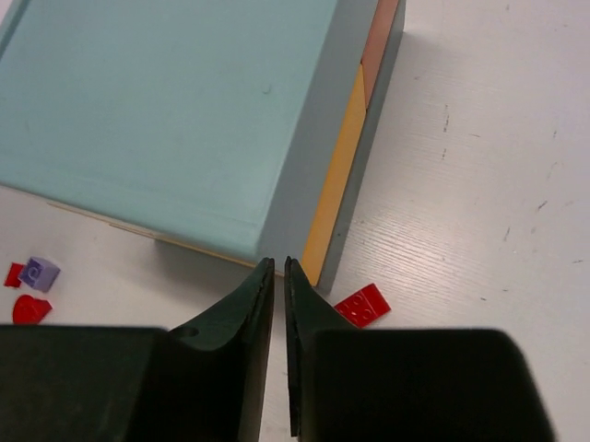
Q1. To grasp the purple lego at column 40, row 272, what opening width is needed?
A1. Approximately 40 mm.

Q2. Guess how far the purple lego at column 40, row 272 is from the lens.
A2. Approximately 453 mm.

